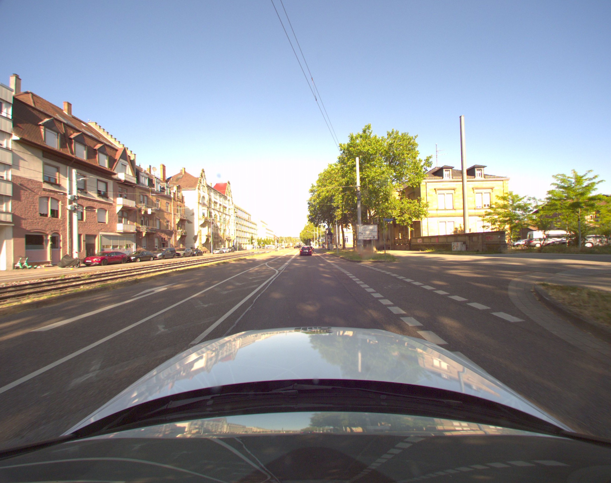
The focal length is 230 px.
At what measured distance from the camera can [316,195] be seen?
46587 millimetres

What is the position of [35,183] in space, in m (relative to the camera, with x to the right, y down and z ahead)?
(-26.78, -5.48, 22.32)

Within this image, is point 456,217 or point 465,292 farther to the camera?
point 456,217

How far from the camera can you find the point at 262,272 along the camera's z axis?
40.8ft

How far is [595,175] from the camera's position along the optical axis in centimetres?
1797

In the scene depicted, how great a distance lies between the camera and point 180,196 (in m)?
48.4

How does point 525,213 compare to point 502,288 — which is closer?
point 502,288

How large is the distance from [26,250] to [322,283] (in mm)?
30216

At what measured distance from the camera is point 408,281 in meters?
8.24

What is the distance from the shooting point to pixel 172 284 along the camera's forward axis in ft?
29.0

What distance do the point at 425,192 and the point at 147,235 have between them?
43.6m

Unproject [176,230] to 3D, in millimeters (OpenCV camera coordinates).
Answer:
(-27128, -1902, 46442)

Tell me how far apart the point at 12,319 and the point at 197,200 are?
56.5 meters

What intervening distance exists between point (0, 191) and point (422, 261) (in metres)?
34.7

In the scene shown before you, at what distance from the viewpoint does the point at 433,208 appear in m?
31.2

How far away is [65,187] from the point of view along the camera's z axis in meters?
25.2

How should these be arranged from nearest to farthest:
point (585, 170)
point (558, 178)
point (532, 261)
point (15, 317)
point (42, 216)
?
point (15, 317)
point (532, 261)
point (585, 170)
point (558, 178)
point (42, 216)

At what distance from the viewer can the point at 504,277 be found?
7.56 m

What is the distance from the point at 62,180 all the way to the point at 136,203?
10878mm

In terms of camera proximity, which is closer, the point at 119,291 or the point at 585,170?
the point at 119,291

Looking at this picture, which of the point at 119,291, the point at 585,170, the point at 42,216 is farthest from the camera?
the point at 42,216

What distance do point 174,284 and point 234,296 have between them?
3.75 metres

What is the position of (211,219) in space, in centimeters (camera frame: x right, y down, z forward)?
(-2441, -500, 5658)
